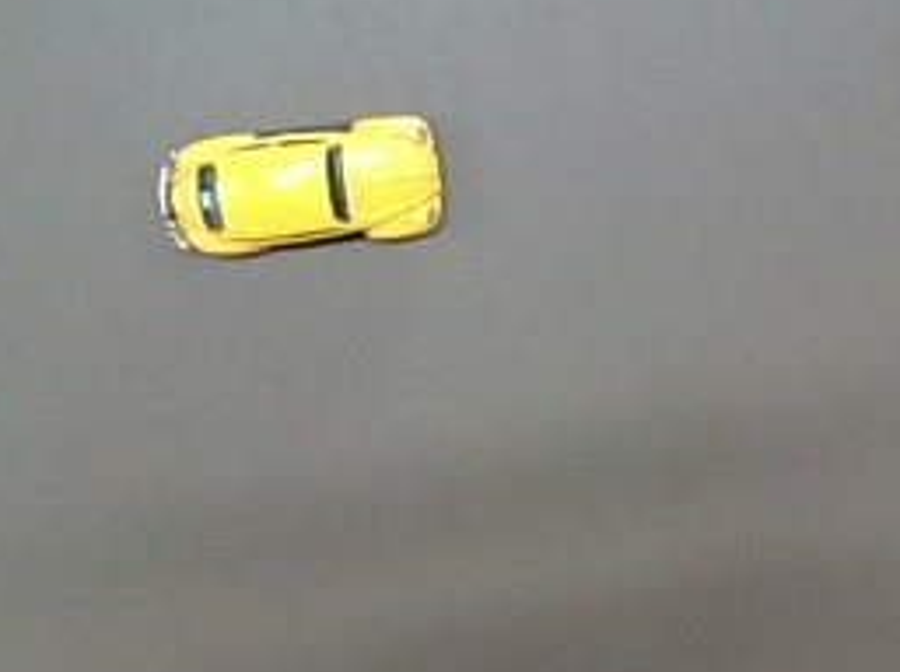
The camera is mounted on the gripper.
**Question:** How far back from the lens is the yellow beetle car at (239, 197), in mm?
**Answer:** Around 524 mm.

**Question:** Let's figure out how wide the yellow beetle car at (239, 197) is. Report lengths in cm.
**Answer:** Roughly 4.3 cm.

